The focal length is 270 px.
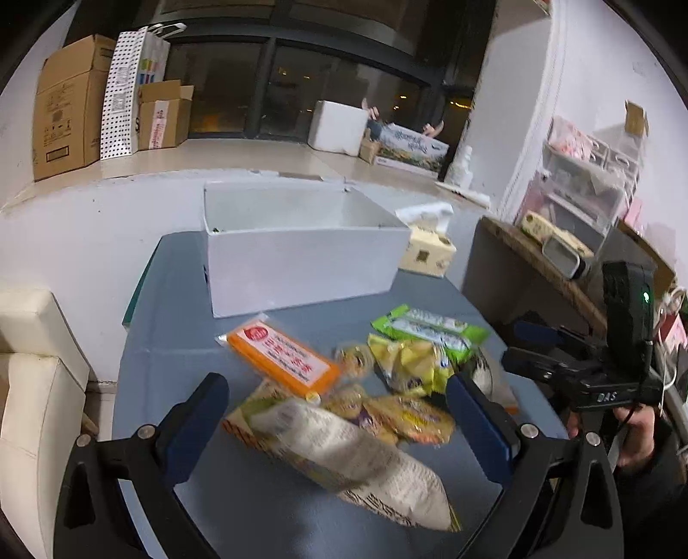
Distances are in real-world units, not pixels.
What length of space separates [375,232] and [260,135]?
2.637 feet

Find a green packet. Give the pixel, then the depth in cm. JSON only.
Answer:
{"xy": [428, 329], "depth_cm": 32.5}

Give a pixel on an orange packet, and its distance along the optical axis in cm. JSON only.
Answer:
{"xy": [282, 359], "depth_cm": 26.7}

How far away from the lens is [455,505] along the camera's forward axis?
18.4cm

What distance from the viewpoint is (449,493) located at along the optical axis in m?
0.196

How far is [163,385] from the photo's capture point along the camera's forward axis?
0.221 meters

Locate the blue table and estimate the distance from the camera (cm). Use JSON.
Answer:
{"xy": [181, 344], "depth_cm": 26.7}

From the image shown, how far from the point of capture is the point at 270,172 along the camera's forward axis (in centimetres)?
45.7

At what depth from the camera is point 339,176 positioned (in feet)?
1.733

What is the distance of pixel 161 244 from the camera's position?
41.3cm

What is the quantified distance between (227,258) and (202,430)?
0.731 feet

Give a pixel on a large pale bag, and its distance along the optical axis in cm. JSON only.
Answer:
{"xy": [357, 458], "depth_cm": 16.0}

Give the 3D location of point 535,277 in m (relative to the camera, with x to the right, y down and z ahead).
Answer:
(1.008, -0.104, 1.085)

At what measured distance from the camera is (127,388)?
0.201 metres

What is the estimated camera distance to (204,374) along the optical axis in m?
0.248

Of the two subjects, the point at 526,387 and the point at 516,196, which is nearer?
the point at 526,387

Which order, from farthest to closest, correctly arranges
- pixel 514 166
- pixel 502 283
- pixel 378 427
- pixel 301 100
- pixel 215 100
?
pixel 502 283
pixel 301 100
pixel 215 100
pixel 514 166
pixel 378 427

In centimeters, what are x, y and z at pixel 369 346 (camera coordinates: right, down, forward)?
(3.4, 5.4, 28.7)

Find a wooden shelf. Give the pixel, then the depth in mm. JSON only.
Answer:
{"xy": [537, 267], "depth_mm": 542}

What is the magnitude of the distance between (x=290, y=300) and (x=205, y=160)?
39.0 cm

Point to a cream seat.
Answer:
(30, 387)

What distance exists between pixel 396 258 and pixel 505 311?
1146 mm

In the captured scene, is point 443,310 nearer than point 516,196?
Yes
